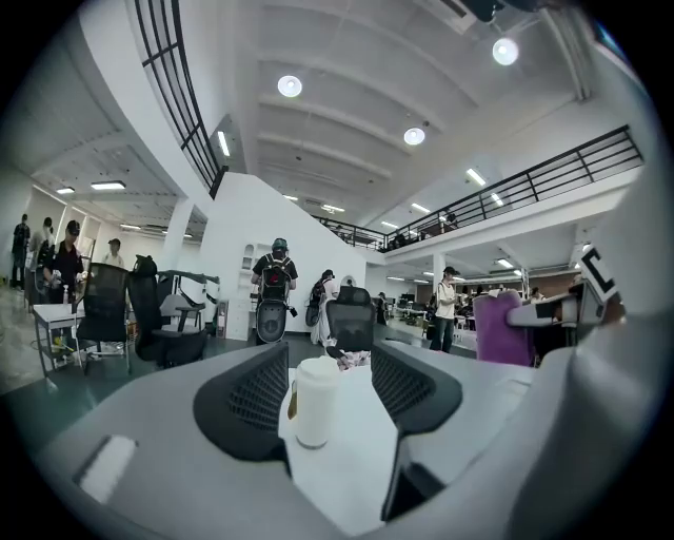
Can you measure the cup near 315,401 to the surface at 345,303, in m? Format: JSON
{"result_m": 1.249}
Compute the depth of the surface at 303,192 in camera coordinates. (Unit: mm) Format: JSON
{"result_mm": 7723}
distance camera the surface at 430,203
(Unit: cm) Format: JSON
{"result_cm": 657.9}
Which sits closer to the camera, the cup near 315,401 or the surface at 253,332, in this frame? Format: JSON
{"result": "cup near 315,401"}
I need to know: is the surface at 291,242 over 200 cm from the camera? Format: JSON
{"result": true}
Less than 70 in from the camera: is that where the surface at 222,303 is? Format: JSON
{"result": false}
